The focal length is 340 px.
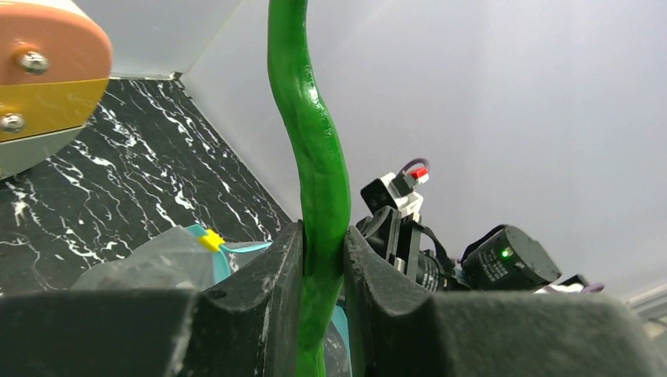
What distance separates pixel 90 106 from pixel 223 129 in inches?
17.93

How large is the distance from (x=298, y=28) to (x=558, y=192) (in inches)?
28.54

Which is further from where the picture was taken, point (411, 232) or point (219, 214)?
point (219, 214)

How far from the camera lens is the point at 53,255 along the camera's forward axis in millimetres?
401

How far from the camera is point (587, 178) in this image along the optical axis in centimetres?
63.8

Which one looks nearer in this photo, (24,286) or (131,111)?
(24,286)

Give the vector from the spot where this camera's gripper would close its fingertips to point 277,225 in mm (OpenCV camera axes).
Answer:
(-111, 58, 619)

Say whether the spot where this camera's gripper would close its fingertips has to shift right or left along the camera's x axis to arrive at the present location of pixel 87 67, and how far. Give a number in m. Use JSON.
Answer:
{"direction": "left", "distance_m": 0.250}

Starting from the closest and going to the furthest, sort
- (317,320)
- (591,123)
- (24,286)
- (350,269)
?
1. (350,269)
2. (317,320)
3. (24,286)
4. (591,123)

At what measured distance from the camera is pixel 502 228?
304 mm

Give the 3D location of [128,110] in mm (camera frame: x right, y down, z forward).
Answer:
(-379, -155, 643)

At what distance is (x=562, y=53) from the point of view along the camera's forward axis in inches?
23.69

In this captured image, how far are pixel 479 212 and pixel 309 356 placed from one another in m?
0.666

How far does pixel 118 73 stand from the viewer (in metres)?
0.682

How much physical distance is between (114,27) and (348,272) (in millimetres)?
680

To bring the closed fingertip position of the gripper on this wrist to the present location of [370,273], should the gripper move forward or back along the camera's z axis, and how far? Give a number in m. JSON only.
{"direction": "back", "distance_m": 0.058}

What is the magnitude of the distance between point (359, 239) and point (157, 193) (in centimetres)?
53.7

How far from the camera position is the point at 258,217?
735 millimetres

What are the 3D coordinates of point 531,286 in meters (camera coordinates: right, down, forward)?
(0.168, 0.078, 0.277)

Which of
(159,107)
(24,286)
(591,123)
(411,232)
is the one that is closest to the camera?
(411,232)

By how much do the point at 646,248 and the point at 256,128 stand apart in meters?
0.850

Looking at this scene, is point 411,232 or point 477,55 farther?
point 477,55

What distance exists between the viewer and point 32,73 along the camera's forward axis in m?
0.292

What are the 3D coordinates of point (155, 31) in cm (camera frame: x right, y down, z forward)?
(-34.2, -31.9, 66.9)

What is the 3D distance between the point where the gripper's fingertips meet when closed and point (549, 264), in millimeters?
242

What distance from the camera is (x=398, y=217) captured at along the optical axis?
315 mm

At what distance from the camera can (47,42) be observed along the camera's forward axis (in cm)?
29.5
